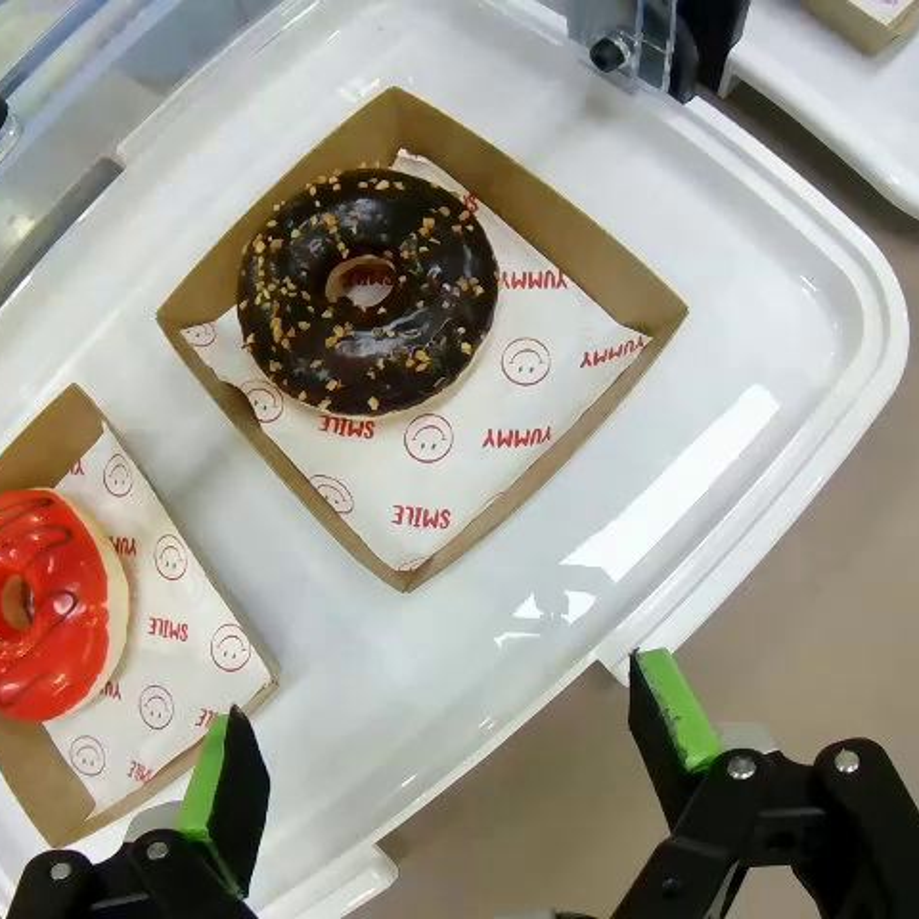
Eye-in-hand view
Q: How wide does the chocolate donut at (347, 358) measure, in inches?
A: 3.5 in
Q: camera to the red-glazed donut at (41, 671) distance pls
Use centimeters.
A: 24.4 cm
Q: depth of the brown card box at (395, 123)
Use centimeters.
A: 24.4 cm
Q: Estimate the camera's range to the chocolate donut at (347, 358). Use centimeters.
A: 22.1 cm
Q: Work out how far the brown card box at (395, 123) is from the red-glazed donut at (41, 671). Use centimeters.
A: 25.3 cm
